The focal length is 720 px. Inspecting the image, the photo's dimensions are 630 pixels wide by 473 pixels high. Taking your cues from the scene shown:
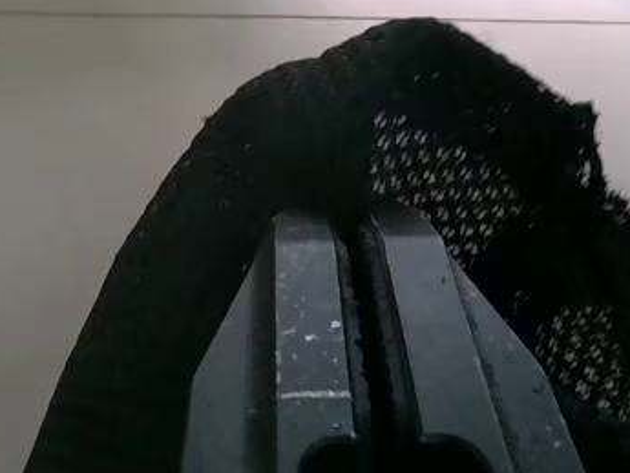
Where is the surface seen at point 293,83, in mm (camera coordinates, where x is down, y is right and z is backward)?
(-24, -3, -110)

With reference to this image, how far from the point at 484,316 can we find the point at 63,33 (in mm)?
205

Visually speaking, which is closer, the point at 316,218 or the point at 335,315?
the point at 335,315

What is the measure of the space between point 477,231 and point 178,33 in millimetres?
181

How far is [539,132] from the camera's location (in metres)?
0.123

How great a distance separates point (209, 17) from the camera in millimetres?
283

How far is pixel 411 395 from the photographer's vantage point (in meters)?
0.065

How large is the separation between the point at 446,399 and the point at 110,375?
0.044 meters

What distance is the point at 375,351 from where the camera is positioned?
71 mm

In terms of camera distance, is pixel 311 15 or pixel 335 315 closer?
pixel 335 315

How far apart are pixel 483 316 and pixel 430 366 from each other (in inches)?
0.42

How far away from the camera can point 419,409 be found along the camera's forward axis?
63 mm

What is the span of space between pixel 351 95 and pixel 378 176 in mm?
13

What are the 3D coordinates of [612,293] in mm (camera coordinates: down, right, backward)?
(9, 48, -121)

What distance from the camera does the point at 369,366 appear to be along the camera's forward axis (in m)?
0.071

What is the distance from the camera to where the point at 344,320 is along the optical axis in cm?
7.3

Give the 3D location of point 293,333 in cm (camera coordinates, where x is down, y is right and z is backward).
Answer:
(0.9, -0.2, -6.9)

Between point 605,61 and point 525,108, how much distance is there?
0.421 m

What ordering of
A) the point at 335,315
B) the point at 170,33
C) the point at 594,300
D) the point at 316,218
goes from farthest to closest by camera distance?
the point at 170,33 → the point at 594,300 → the point at 316,218 → the point at 335,315

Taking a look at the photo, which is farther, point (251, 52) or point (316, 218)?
point (251, 52)

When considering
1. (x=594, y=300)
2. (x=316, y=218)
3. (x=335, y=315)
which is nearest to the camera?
(x=335, y=315)

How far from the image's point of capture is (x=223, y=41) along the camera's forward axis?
0.919ft

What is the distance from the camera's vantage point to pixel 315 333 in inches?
2.71
